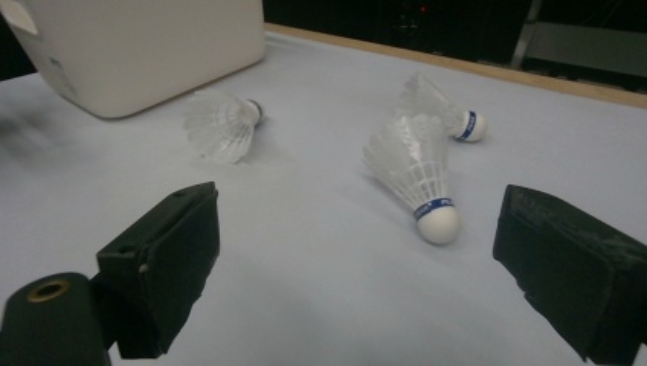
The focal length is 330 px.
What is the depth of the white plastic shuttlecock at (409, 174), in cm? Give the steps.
Actual span ≈ 7.3 cm
Edge pixels: (400, 116), (418, 228)
Span in the image = √((418 − 400)² + (228 − 116)²) = 113 px
Depth = focal length × actual span / span in the image = 330 × 7.3 / 113 = 21.3 cm
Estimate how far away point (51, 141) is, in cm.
32.5
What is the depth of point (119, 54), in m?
0.32
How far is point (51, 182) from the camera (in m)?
0.28
